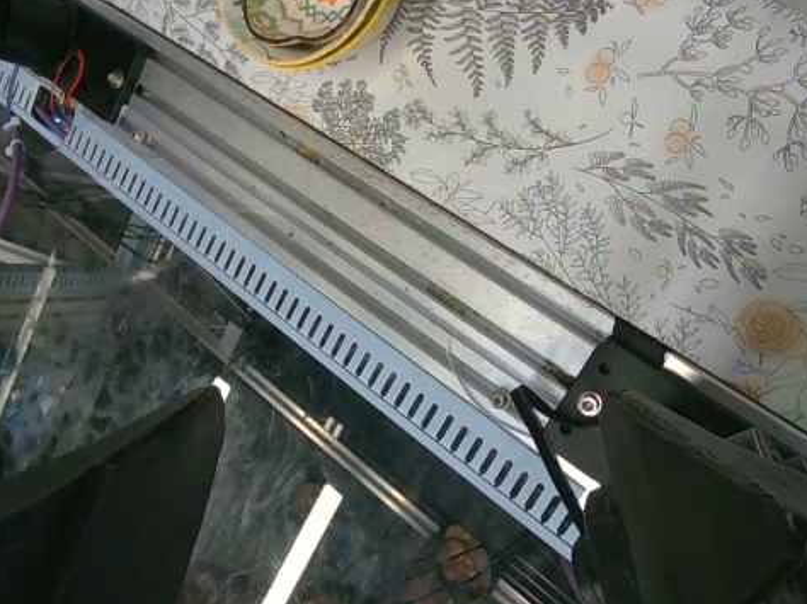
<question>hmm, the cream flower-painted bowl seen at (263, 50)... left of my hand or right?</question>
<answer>Left.</answer>
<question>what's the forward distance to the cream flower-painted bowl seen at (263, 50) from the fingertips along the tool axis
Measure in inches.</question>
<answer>10.9 in.</answer>
